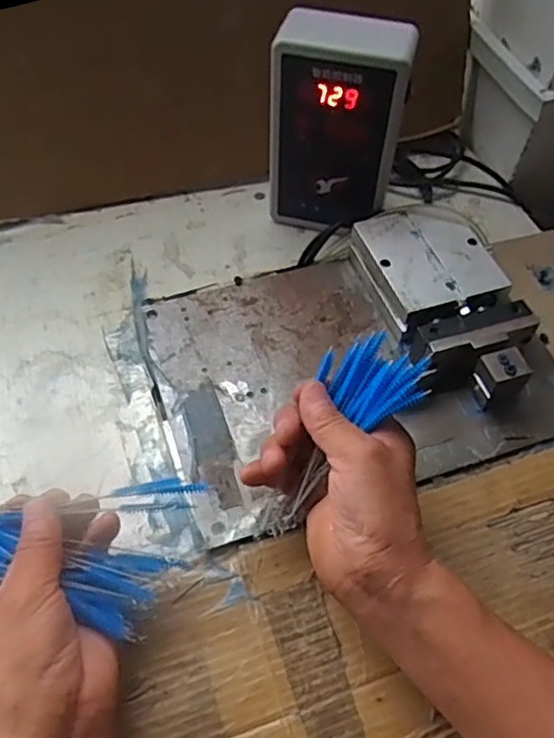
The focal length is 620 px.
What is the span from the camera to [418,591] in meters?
0.324

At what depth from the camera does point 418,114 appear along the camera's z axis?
0.658 metres

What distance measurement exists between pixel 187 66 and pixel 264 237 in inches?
6.70

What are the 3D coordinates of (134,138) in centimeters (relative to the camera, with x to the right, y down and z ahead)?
(-13.8, -22.3, 59.9)

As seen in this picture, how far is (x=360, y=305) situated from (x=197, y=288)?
0.489ft

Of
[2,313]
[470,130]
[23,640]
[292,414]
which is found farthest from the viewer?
[470,130]

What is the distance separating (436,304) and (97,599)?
13.04 inches

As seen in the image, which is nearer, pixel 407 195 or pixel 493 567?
pixel 493 567

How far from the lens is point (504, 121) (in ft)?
2.116

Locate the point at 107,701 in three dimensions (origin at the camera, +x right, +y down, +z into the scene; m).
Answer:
(-0.090, 0.176, 0.324)

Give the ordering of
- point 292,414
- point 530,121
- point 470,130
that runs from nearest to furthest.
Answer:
1. point 292,414
2. point 530,121
3. point 470,130

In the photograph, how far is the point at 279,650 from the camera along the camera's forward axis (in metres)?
0.384

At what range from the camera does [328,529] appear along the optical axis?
0.353m

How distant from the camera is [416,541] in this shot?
13.18 inches

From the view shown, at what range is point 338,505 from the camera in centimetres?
34.5

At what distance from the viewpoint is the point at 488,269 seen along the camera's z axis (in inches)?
20.50

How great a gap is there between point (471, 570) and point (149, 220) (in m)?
0.438

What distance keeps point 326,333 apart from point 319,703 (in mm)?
280

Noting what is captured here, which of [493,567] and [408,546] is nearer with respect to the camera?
[408,546]

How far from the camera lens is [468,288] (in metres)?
0.508

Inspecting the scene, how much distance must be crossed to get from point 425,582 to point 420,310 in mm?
236

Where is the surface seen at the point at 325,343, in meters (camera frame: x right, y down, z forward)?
(0.041, -0.021, 0.519)

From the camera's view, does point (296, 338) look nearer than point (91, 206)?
Yes
